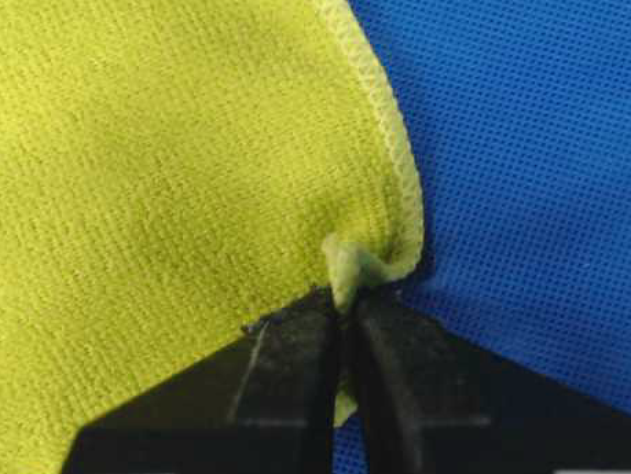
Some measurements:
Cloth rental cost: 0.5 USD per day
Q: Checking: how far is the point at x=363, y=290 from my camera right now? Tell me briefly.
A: Its depth is about 14.4 cm.
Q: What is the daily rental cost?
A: 0.5 USD
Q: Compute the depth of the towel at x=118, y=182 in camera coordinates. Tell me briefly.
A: Looks like 16.2 cm.
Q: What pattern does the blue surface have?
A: A fine woven grid
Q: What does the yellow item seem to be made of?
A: Microfiber or terry-like fabric
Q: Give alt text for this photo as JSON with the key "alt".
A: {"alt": "Black gripper jaws pinching the corner of a yellow cloth on a blue mesh surface"}
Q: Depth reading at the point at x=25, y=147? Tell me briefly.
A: That's 16.4 cm.
